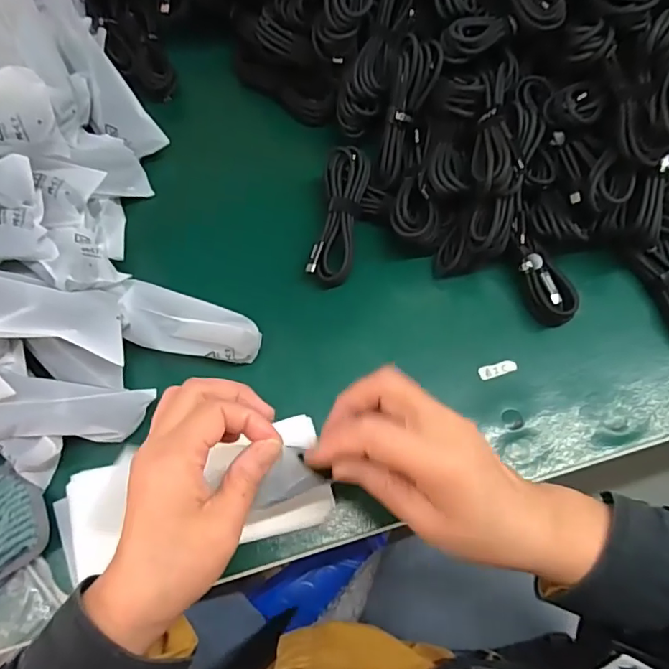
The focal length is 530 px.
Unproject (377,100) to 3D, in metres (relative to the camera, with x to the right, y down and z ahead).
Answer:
(0.035, -0.191, 0.442)

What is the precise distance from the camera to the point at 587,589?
28.0 centimetres

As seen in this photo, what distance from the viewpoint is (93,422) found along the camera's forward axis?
359 millimetres

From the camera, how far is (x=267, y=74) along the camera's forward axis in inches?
19.55

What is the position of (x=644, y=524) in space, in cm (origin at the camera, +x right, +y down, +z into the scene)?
(16.4, 10.0, 28.1)

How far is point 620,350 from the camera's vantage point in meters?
0.420

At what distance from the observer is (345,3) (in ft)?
1.362

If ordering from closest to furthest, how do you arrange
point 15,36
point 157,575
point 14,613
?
point 157,575 < point 14,613 < point 15,36

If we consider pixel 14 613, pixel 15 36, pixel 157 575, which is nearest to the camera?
pixel 157 575

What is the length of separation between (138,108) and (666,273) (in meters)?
0.456

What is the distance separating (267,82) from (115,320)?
274 mm

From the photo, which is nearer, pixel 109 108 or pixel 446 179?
pixel 446 179

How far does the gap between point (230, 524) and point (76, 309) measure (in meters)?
0.196

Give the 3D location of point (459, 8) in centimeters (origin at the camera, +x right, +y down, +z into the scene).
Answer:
(9.6, -25.3, 42.5)

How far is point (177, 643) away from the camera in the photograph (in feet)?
0.924

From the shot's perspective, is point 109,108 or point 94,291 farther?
point 109,108

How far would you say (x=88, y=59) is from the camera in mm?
449

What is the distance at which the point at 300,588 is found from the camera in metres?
0.540

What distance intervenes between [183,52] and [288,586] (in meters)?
0.544

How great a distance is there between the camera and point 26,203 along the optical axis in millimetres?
356

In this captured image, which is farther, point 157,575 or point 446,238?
point 446,238

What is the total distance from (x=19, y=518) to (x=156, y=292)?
182mm

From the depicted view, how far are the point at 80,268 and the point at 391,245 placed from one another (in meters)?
0.242
